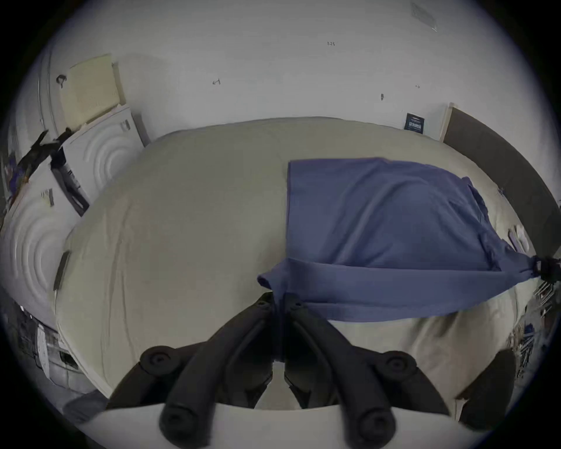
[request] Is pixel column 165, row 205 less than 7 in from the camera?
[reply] no
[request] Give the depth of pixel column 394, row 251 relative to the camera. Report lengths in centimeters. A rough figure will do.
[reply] approx. 20 cm
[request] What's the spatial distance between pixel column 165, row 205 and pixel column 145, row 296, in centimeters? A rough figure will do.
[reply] approx. 21 cm
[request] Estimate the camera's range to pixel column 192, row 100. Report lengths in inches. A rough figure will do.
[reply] approx. 28 in
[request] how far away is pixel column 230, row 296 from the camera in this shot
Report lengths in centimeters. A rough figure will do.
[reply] approx. 19 cm
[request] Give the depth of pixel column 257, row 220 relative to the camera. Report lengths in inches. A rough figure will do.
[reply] approx. 11 in
